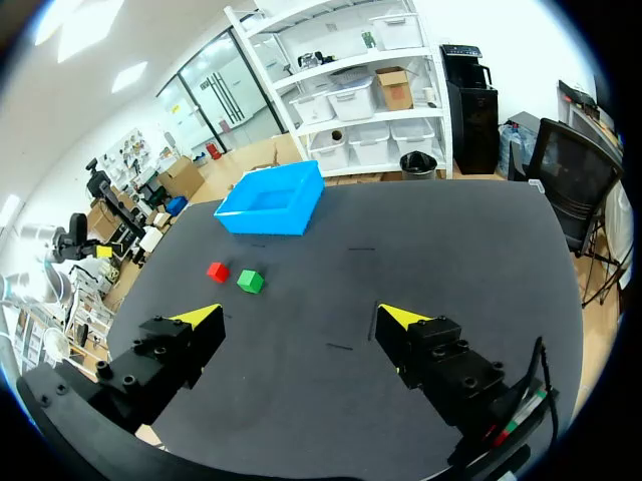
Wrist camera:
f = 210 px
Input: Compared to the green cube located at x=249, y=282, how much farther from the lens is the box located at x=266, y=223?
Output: 7.9 centimetres
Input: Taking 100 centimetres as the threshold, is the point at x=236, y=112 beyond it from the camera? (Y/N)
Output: Y
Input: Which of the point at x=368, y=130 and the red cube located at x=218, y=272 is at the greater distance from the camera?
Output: the point at x=368, y=130
